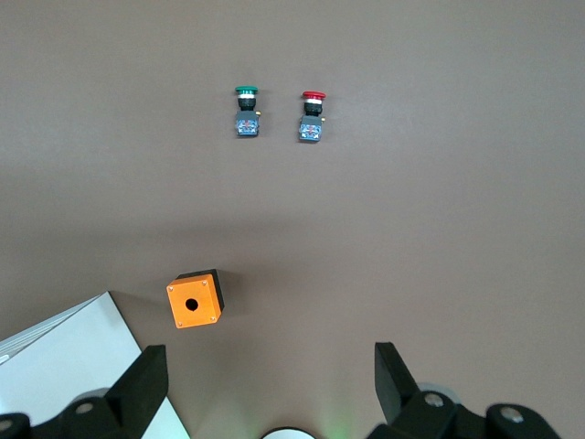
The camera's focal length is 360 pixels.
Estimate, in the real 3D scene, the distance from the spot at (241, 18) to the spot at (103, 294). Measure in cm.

I get 54.0 cm.

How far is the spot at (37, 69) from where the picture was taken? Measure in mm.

It's roughly 597 mm from the lens.

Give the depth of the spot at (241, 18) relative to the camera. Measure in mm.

Estimated at 576 mm.

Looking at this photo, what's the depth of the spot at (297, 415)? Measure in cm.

About 70.5 cm from the camera.

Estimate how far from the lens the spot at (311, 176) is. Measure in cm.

The spot at (311, 176) sits about 61.9 cm away.

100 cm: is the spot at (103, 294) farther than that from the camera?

No

